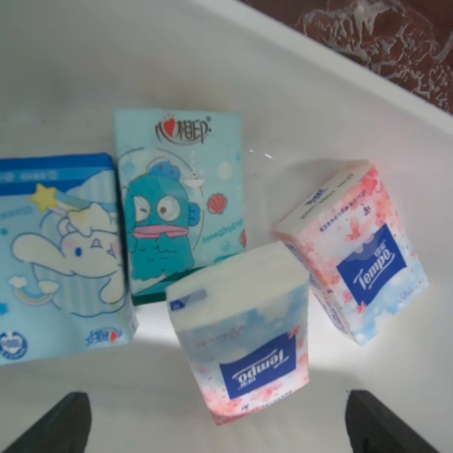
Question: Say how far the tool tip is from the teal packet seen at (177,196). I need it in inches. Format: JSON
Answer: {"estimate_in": 2.8}

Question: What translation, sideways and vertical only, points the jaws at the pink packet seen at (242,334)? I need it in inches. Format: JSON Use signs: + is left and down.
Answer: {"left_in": -0.3, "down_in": -0.6}

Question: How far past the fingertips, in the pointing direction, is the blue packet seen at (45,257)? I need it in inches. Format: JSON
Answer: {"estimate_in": 1.0}

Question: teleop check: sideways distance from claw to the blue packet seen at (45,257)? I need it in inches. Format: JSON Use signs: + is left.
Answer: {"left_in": 2.5}

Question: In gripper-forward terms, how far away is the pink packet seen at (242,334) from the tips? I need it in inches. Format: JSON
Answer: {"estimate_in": 0.5}

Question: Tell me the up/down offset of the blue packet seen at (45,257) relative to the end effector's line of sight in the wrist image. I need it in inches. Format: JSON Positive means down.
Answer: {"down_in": -1.5}

